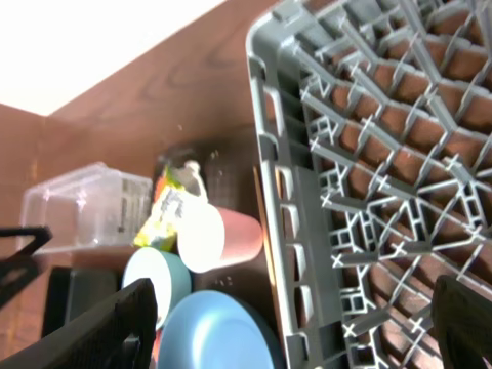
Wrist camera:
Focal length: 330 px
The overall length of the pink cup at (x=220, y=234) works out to 0.10 m.
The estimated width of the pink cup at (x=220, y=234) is 0.06 m.
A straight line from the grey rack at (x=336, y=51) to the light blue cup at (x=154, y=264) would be 0.40 m long.
